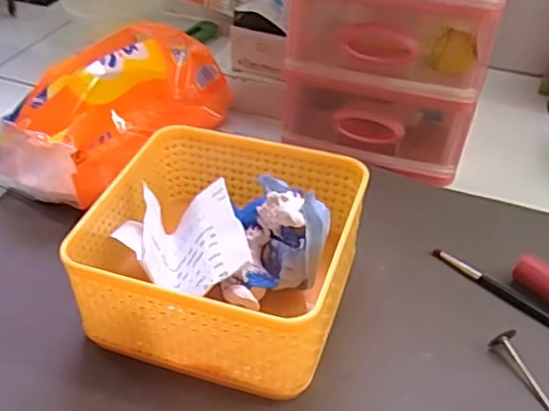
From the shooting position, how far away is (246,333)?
0.266 metres

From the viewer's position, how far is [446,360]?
0.315 metres

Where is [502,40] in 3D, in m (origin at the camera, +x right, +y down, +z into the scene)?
(0.197, -0.140, 0.563)

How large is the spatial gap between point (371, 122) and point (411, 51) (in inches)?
2.28

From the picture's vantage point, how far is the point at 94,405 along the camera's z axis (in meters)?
0.289

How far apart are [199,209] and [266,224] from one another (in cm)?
4.5

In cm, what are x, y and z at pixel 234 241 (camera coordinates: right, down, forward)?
(-2.1, 2.0, 31.2)

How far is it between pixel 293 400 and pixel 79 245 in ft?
0.439

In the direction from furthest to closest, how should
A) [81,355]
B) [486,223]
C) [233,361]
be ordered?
1. [486,223]
2. [81,355]
3. [233,361]

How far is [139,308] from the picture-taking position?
27.9 cm

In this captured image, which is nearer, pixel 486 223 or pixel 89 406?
pixel 89 406

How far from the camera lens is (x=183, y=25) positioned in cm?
62.6

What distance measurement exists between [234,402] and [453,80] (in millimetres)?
247

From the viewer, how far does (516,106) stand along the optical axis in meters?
0.532

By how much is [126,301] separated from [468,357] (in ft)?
0.595

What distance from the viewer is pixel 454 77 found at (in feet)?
1.316

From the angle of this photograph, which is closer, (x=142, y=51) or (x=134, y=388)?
(x=134, y=388)

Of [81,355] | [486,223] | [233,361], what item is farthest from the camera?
[486,223]

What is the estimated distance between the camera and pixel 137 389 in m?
0.297

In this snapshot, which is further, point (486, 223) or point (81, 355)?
point (486, 223)

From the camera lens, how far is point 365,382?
0.990 feet

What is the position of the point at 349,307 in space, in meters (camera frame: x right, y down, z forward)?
(0.042, 0.059, 0.340)

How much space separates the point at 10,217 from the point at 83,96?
3.78 inches
